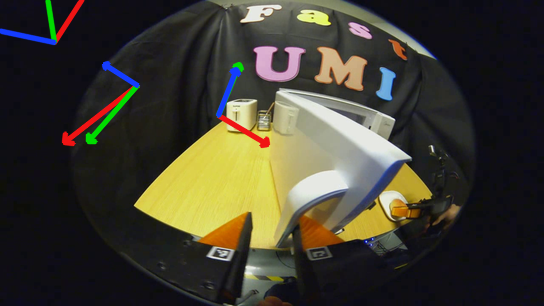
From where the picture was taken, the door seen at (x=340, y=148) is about 9.1 centimeters away.
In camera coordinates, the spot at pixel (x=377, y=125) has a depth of 31.5 centimeters.
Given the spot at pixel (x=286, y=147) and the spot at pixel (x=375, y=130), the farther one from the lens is the spot at pixel (x=375, y=130).
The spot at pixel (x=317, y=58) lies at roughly 55.3 centimeters from the camera.
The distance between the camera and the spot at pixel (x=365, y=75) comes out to 55.4 centimeters.
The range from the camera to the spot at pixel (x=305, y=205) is 8.3 centimeters.
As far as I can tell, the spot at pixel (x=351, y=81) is 60.4 centimeters from the camera.
